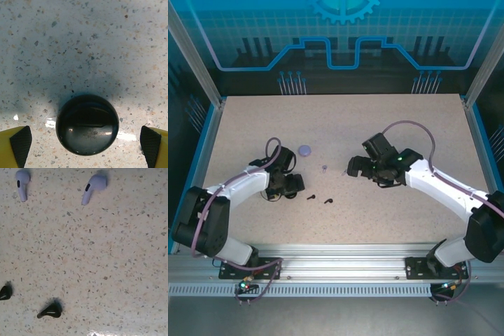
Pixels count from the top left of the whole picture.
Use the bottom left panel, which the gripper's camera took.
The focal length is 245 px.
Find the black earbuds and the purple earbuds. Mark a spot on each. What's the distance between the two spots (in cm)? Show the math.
Black earbuds: at (49, 310), depth ≈ 25.4 cm
Purple earbuds: at (93, 188), depth ≈ 22.5 cm
Difference in the image plane ≈ 13.2 cm
Depth difference = 25.4 - 22.5 = 2.9 cm
Straight-line distance = √(difference in the image plane² + depth difference²) = √(13.2² + 2.9²) = 13.5 cm
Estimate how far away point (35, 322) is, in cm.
27.2
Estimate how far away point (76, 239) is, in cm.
24.7
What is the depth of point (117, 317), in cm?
23.6
